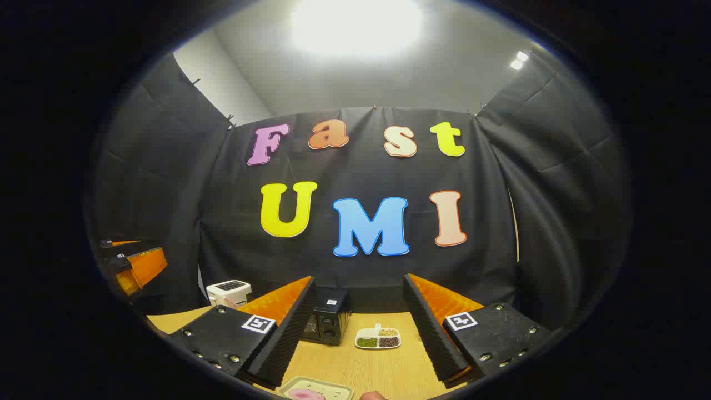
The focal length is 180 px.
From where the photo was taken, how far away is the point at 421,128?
97.2 centimetres

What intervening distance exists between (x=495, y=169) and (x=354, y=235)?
0.930 meters

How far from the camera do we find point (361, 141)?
934mm

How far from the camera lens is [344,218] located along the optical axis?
80.2 cm

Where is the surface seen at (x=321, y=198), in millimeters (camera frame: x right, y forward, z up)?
(-172, 840, 35)

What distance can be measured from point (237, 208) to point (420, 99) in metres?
2.434

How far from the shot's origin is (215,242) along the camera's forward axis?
0.782 metres

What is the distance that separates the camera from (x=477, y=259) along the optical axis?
71.5 centimetres

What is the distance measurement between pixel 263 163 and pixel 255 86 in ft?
6.142

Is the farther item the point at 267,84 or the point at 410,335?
the point at 267,84

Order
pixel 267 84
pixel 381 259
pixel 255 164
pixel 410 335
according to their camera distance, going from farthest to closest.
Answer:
pixel 267 84, pixel 255 164, pixel 381 259, pixel 410 335

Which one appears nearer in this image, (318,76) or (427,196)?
(427,196)

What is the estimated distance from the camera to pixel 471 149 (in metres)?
0.906

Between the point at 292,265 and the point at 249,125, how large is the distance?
1170 millimetres

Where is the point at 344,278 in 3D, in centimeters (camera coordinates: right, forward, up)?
(-5.6, 73.3, -37.1)

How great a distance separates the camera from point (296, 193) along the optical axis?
85.5 centimetres

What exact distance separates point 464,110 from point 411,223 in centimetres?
116.9

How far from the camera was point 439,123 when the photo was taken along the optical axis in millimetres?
986

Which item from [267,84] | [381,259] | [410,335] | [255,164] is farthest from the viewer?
[267,84]

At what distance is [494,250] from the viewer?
711 millimetres

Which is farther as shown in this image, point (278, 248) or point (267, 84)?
point (267, 84)

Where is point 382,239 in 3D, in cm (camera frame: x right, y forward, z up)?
(11.3, 76.9, -17.4)

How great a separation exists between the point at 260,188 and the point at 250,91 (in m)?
2.005
